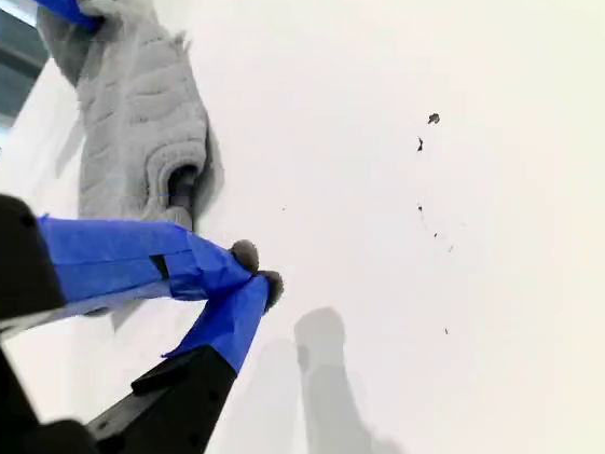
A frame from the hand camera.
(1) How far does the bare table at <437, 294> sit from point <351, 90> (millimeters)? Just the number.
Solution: 86
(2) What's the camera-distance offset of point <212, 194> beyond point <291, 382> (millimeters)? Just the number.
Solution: 72
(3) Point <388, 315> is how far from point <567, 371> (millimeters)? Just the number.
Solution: 47
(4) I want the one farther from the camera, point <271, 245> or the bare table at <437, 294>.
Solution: point <271, 245>
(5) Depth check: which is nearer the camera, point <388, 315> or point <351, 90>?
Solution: point <388, 315>
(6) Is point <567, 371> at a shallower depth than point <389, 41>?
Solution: Yes.
